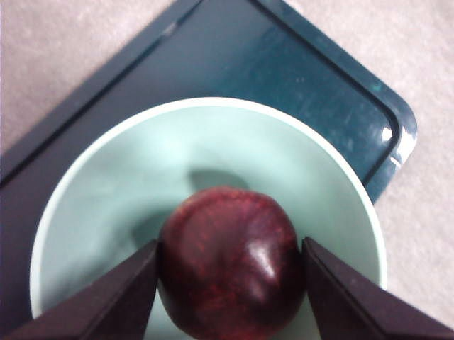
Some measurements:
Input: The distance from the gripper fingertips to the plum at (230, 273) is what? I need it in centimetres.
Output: About 2 centimetres from the plum at (230, 273).
